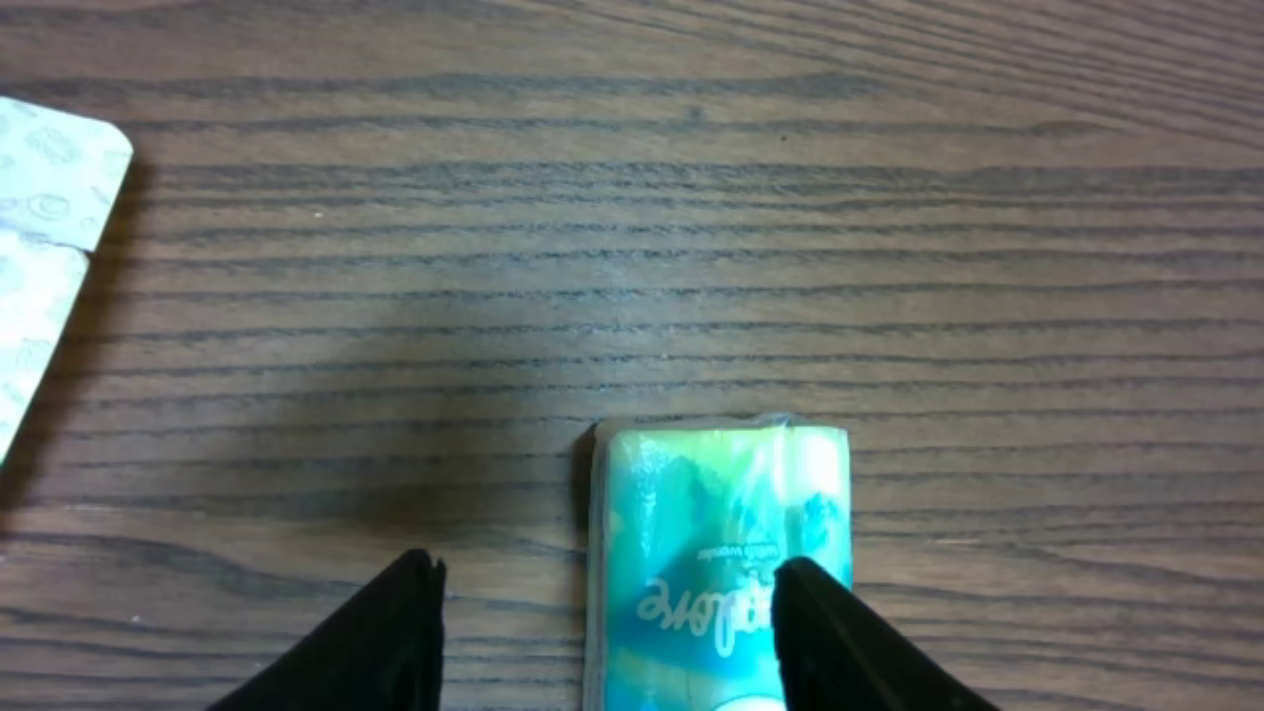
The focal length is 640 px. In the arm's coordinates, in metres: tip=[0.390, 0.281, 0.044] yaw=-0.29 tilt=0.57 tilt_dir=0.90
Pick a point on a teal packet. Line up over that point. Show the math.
Teal packet: at (721, 492)
Spot straight below the gripper: (596, 555)
Offset right in the image ≈ 0.023 m
Offset up in the image ≈ 0.011 m
Image right, in the arm's axes = (cos(yaw), sin(yaw)) = (cos(-0.29), sin(-0.29)) = (0.958, -0.286)
Image up, in the arm's axes = (-sin(yaw), cos(yaw)) = (0.286, 0.958)
Move = offset right × image right + offset up × image up = 0.023 × (0.958, -0.286) + 0.011 × (0.286, 0.958) = (0.025, 0.004) m
Target = tip + move = (0.390, 0.281) + (0.025, 0.004) = (0.415, 0.285) m
Length of the move = √(0.025² + 0.004²) = 0.025 m
Lined up before the move (within 0.02 m)? 0.025 ≥ 0.02, so no
